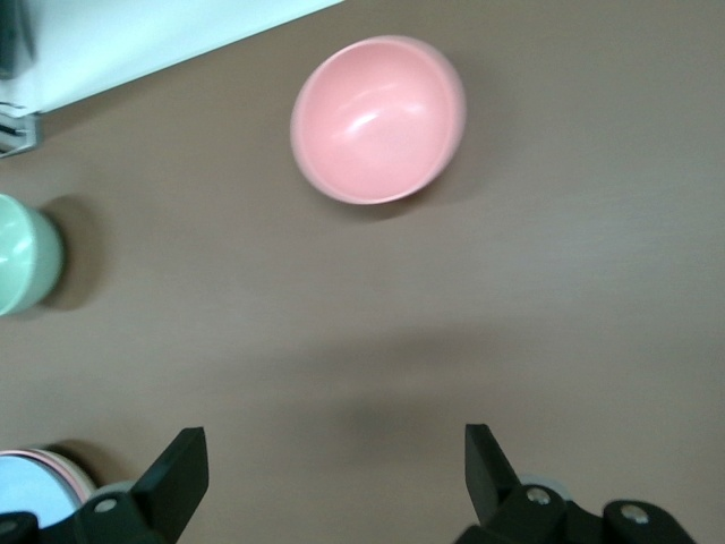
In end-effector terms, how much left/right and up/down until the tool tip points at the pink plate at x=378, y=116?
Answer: 0.025 meters right / 0.173 meters up
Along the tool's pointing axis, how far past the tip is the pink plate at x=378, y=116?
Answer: 0.247 meters
